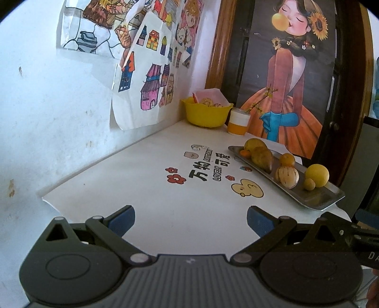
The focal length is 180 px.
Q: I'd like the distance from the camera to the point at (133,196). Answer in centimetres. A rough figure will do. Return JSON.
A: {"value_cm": 21}
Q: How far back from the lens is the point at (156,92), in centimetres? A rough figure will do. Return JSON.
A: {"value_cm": 41}
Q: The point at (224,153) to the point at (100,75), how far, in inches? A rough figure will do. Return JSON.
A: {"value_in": 13}
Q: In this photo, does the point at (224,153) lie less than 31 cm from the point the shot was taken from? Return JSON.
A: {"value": false}
